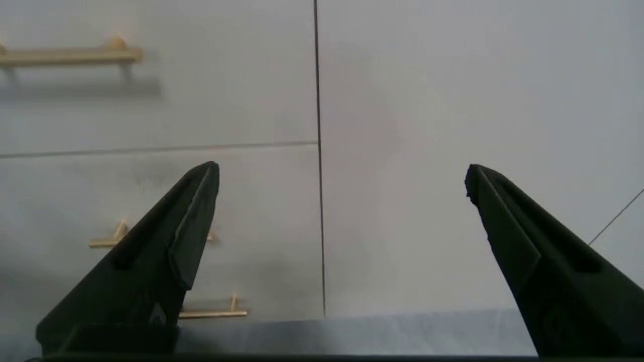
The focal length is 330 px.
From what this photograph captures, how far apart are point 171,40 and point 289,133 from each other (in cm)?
13.8

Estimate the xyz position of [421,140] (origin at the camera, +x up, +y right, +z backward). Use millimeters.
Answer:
(45, 115, -376)

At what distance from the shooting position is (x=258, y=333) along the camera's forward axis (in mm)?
737

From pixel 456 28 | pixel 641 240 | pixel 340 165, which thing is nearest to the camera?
pixel 456 28

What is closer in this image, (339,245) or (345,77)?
(345,77)

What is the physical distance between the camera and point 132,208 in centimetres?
40.9

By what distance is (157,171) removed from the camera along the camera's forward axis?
0.370 meters

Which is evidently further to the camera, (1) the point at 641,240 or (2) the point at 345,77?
(1) the point at 641,240

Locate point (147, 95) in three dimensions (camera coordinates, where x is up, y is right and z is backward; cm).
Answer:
(7.9, -16.1, -30.5)

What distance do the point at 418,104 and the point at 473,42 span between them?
0.242 feet

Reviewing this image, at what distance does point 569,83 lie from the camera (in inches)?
13.16

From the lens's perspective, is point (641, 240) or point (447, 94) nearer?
point (447, 94)

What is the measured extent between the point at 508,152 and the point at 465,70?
14.3 centimetres

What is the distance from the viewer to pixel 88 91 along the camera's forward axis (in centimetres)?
29.6

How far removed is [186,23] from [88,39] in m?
0.082

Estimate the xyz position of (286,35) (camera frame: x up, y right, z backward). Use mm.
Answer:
(122, -29, -279)

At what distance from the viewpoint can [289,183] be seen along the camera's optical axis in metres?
0.405

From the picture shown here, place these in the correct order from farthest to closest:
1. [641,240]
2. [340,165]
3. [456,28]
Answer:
[641,240] → [340,165] → [456,28]

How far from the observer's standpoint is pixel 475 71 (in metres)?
0.317

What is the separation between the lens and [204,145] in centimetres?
35.1

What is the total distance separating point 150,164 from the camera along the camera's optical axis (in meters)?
0.362

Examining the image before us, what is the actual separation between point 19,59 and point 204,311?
48.9 cm

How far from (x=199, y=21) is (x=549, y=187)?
1.584 ft
